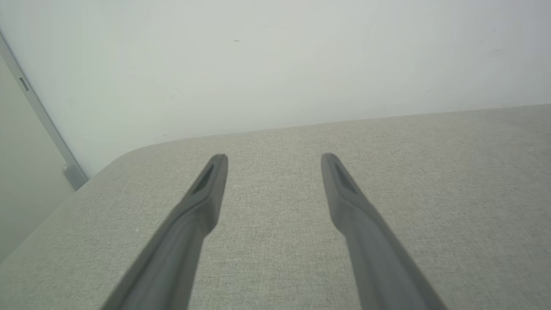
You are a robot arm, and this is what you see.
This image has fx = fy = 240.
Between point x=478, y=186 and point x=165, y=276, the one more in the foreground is point x=165, y=276.
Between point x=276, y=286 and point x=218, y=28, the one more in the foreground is point x=276, y=286.
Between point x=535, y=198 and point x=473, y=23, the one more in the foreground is point x=535, y=198.
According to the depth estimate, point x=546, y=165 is 261 mm from the camera.
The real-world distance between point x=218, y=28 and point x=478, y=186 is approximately 585 mm.
